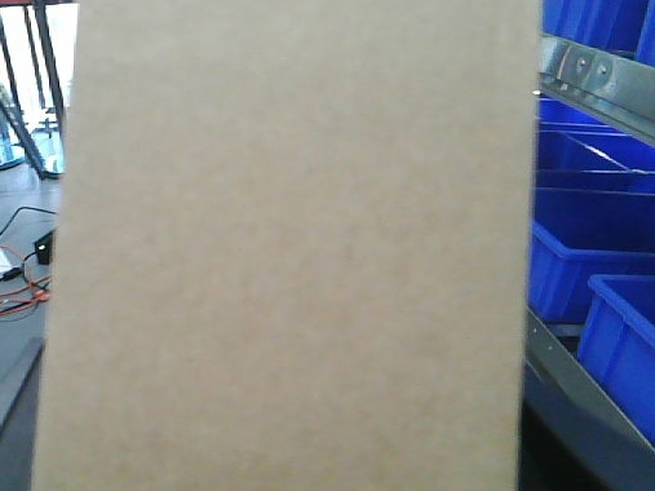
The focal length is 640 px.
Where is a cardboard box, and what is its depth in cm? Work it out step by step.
Position in the image: (284, 212)
Opposite edges: (60, 212), (527, 237)
Size in the image = √((527 − 60)² + (237 − 212)²) = 468 px
True size ≈ 5.2 cm
Distance from the camera = focal length × true size / size in the image = 640 × 5.2 / 468 = 7.1 cm
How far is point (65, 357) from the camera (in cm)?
7.3
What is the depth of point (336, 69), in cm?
7.1
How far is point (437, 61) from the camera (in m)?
0.07
